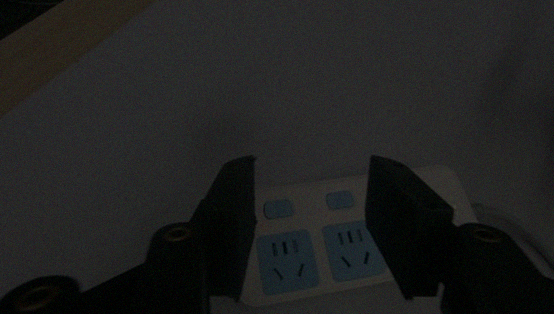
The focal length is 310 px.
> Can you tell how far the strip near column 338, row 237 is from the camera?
approx. 0.196 m
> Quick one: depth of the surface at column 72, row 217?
approx. 0.218 m
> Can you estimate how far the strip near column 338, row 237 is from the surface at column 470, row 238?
approx. 0.134 m
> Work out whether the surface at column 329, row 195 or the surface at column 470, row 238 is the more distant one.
the surface at column 329, row 195
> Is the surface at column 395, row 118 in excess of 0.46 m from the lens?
no
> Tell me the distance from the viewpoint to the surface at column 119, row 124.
approx. 0.253 m
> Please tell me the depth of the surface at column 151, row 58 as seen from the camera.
approx. 0.285 m
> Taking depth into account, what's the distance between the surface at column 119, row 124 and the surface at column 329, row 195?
approx. 0.177 m
